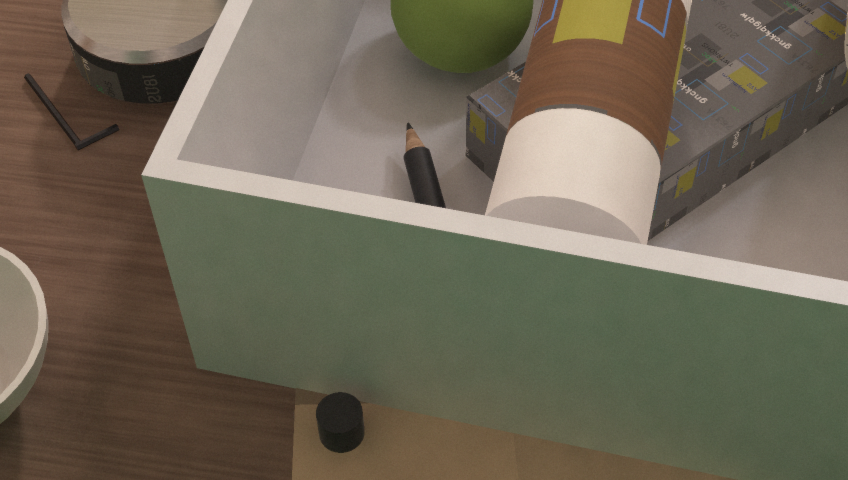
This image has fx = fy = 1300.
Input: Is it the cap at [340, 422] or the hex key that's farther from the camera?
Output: the hex key
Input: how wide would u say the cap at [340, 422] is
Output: 1.8cm
